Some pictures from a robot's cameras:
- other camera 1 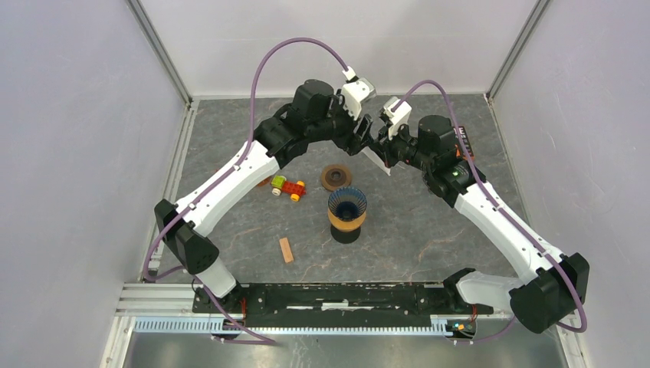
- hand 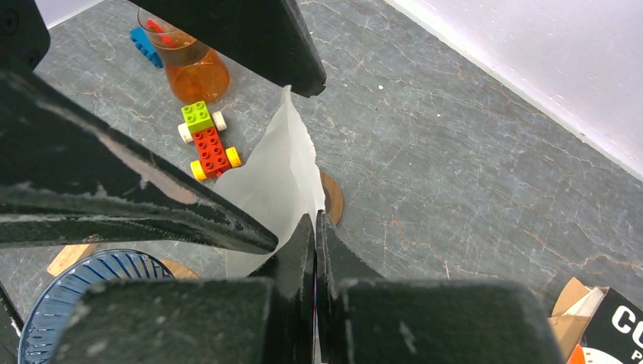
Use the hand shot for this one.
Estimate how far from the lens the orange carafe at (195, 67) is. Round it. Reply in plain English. The distance from the camera to the orange carafe at (195, 67) is 44 centimeters.
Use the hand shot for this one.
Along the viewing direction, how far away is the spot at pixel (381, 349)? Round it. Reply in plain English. Seen from the camera, the spot at pixel (381, 349) lies at a depth of 3 centimeters.
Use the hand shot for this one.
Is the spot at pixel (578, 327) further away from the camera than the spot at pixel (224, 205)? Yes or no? yes
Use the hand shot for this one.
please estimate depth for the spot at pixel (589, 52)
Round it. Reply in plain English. The spot at pixel (589, 52) has a depth from the camera of 43 centimeters.
